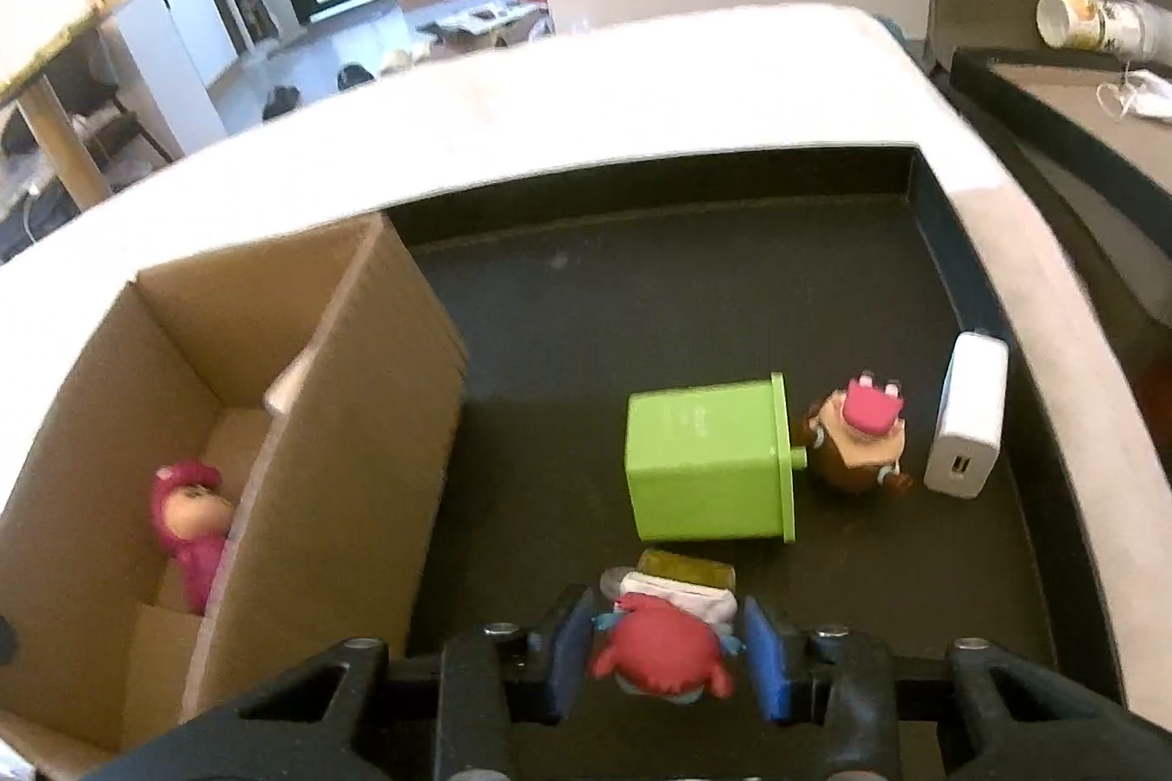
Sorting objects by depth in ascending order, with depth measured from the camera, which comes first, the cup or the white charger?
The white charger.
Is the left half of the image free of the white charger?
Yes.
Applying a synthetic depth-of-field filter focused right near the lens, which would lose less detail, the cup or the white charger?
The white charger.
